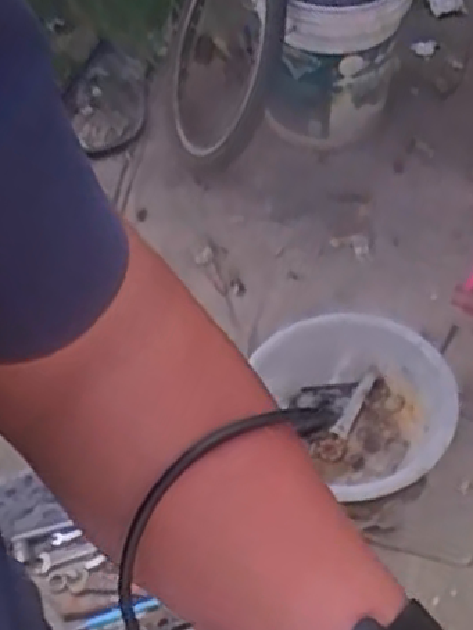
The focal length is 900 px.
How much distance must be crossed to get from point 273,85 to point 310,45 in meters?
0.164

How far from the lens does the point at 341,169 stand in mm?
1893

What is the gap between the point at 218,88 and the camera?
6.203 feet

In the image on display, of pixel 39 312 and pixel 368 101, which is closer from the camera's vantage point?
pixel 39 312

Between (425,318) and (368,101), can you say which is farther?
(368,101)

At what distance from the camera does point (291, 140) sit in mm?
1919

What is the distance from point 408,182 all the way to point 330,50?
326 mm

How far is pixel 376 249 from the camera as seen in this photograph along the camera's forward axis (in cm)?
183.3

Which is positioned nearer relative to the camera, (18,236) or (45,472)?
(18,236)

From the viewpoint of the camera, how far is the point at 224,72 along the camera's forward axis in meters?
1.873

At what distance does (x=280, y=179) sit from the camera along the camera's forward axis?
1910mm

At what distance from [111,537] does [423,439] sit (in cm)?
114.7

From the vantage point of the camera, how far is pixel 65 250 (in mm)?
307

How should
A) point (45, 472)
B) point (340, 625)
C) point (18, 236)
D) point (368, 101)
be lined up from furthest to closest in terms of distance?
point (368, 101)
point (45, 472)
point (340, 625)
point (18, 236)

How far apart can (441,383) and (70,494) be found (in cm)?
115.4

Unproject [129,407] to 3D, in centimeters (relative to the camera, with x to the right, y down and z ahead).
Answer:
(-4.1, 3.5, 35.2)

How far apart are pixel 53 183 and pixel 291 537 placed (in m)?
0.162

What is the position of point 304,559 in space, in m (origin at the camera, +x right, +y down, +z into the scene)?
(0.026, 0.094, 0.349)

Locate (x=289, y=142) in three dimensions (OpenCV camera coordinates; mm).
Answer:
(113, -370, 1921)

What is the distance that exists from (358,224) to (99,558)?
826 millimetres

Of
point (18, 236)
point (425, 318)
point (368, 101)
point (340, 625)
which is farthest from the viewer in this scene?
point (368, 101)

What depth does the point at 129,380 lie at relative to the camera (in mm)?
354

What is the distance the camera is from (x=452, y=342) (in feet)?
5.344
